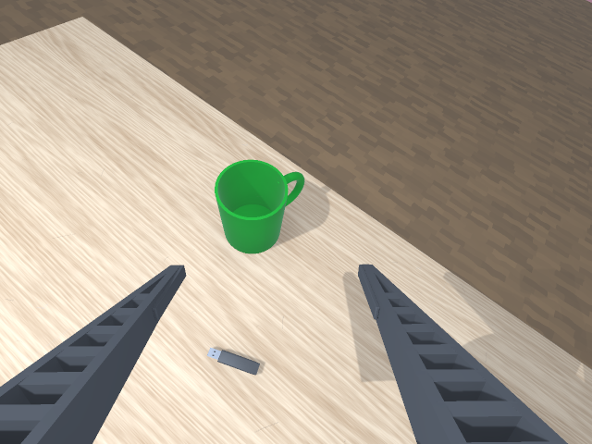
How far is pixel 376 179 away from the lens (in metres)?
1.233

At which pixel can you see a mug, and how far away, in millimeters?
[253, 199], 342 millimeters

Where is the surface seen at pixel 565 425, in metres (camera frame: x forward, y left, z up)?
(0.287, -0.294, -0.222)

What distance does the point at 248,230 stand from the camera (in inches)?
10.48

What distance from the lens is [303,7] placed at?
6.078ft

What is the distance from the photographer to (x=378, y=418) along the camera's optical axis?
0.874 feet

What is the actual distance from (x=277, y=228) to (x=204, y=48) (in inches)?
64.46

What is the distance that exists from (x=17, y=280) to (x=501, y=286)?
54.87 inches

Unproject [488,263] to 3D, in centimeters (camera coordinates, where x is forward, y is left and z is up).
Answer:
(111.1, -81.3, -17.4)

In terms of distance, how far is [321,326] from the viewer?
0.299 meters

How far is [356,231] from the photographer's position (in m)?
0.361

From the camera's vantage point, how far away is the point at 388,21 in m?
1.930

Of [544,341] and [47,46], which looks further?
[47,46]

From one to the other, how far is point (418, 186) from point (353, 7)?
62.59 inches

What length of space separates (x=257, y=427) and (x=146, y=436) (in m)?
0.098

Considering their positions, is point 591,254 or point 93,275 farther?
point 591,254

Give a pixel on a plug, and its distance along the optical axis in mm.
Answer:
[234, 361], 263 mm

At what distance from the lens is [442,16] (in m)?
2.090
